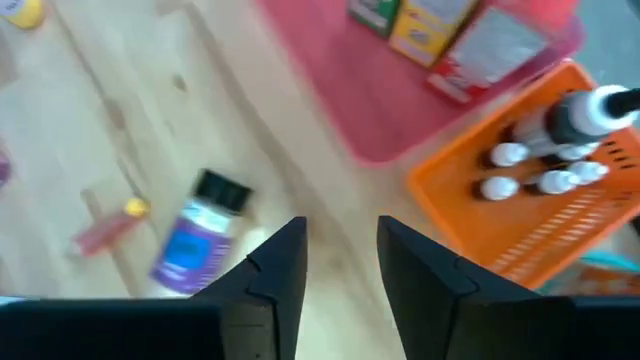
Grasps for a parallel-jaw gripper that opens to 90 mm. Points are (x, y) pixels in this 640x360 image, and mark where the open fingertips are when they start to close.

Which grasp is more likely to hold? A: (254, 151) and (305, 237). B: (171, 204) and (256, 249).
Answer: B

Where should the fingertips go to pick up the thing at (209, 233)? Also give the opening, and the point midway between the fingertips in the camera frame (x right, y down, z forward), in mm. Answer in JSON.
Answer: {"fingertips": [[177, 216], [245, 247]], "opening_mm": 64, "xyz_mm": [-89, 44, 270]}

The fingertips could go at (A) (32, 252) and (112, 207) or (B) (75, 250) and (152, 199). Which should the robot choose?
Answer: B

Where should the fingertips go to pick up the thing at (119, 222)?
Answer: [[74, 256], [155, 196]]

